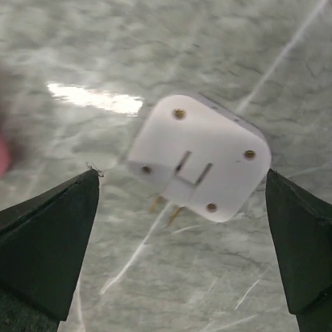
[request] How far should the hand move laterally to line up with the white plug seen at (x=200, y=157)?
[reply] right 1.0 cm
[request] Tell me how much farther the gripper must advance to line up with the white plug seen at (x=200, y=157).
[reply] 1.4 cm
